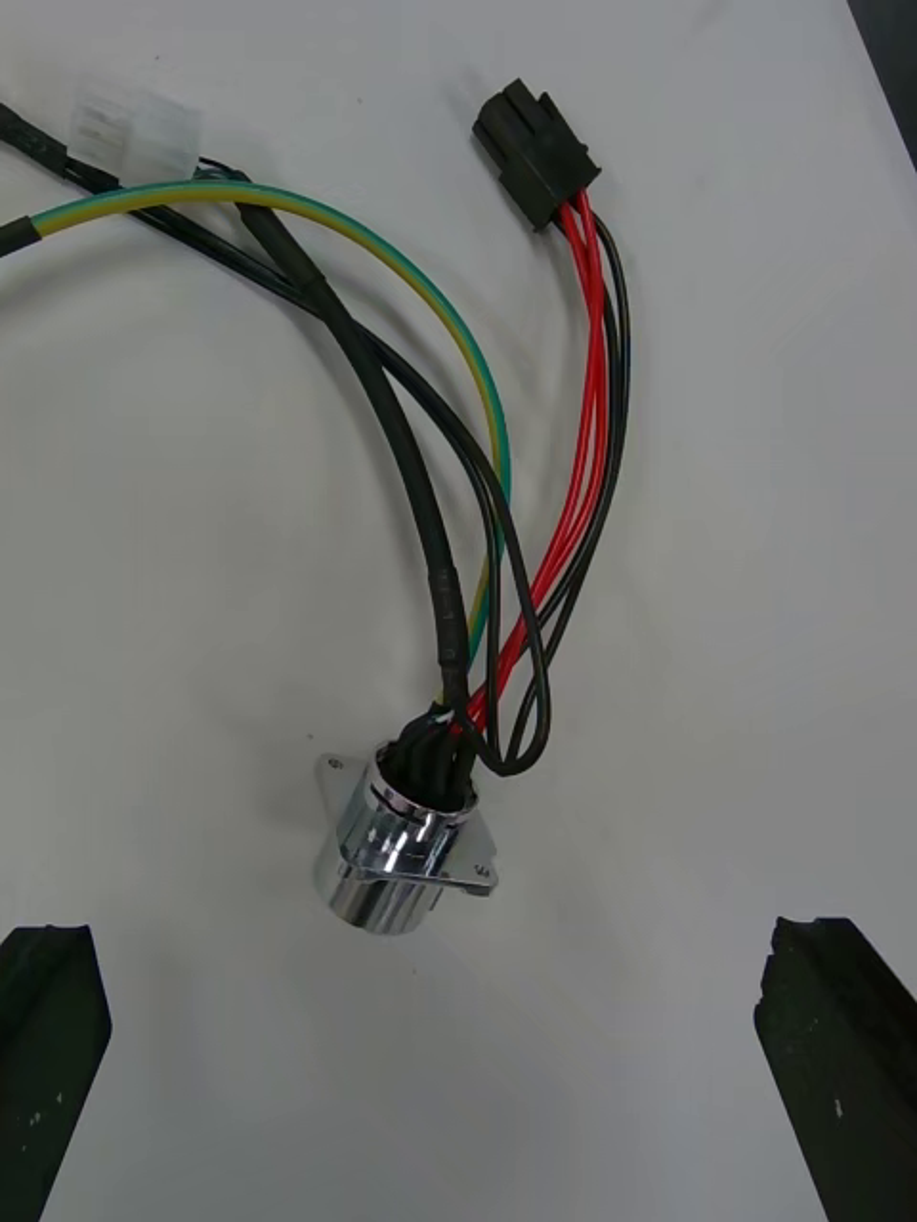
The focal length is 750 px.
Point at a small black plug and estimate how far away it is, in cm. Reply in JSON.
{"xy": [530, 157], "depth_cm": 15.2}
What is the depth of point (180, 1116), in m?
0.151
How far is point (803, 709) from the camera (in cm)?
18.3
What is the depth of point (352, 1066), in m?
0.160
